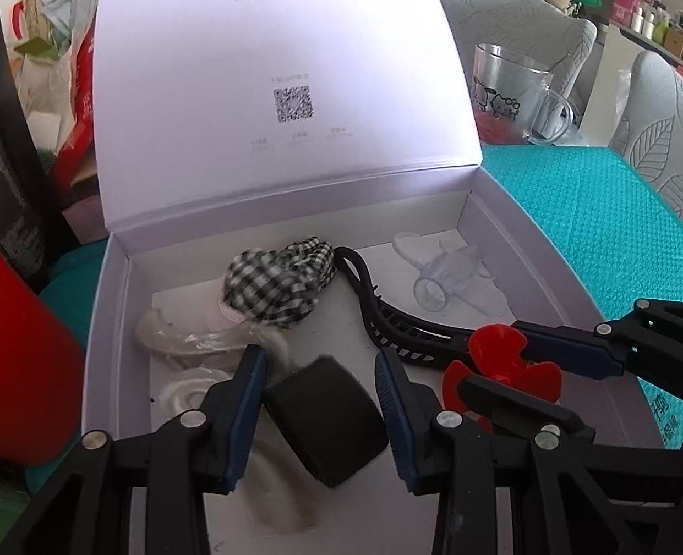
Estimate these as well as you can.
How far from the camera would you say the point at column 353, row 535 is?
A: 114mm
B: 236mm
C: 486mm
A
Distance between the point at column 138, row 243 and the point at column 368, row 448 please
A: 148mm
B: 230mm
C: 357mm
A
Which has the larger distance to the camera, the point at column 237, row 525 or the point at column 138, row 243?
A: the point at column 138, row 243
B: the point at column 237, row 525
A
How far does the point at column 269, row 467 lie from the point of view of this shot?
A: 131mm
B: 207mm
A
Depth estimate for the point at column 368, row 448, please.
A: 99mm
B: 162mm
A
